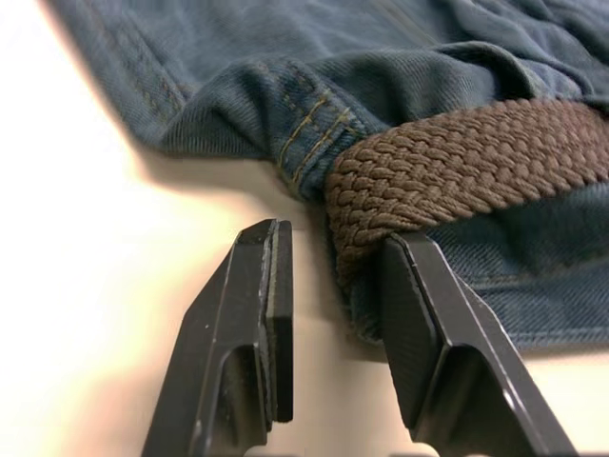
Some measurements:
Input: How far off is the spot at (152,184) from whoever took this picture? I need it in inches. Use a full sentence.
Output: The camera is separated from the spot at (152,184) by 4.6 inches.
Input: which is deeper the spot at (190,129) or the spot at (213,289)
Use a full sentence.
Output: Comparing how far the spot at (190,129) and the spot at (213,289) are from the camera, the farther is the spot at (190,129).
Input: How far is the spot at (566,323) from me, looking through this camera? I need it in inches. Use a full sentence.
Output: The estimated depth of the spot at (566,323) from the camera is 4.0 inches.
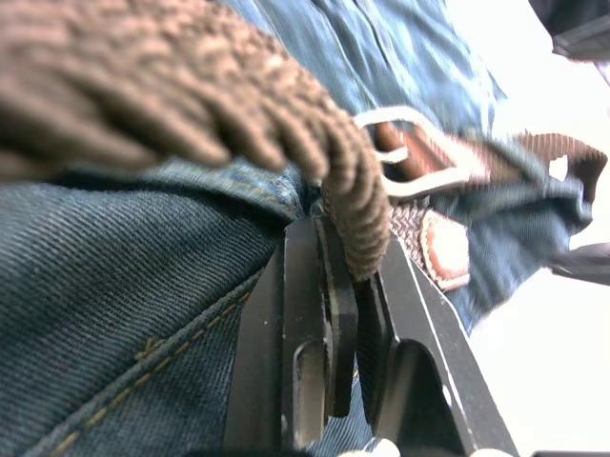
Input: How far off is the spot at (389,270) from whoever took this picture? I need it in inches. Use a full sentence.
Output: The camera is separated from the spot at (389,270) by 2.7 inches.
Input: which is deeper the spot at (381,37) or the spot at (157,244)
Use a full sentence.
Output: Comparing how far the spot at (381,37) and the spot at (157,244) are from the camera, the farther is the spot at (381,37).
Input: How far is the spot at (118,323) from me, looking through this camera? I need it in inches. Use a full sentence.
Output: The estimated depth of the spot at (118,323) from the camera is 3.0 inches.
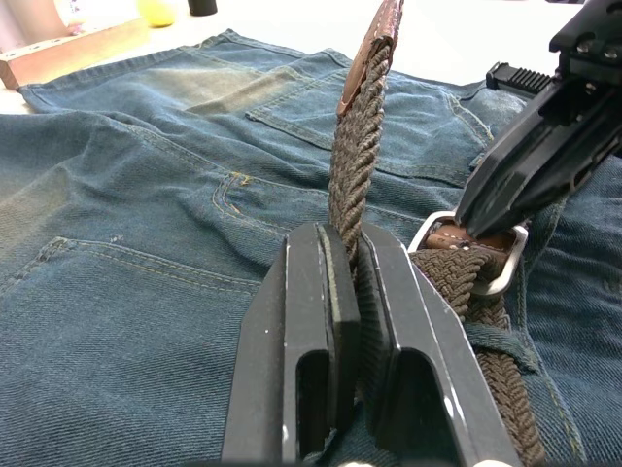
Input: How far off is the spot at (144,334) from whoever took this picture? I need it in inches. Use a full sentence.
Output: The camera is separated from the spot at (144,334) by 7.1 inches.
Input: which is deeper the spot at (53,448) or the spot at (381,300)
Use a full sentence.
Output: Comparing how far the spot at (53,448) and the spot at (381,300) are from the camera, the farther is the spot at (53,448).
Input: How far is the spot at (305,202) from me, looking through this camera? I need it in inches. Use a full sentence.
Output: The estimated depth of the spot at (305,202) from the camera is 9.1 inches.
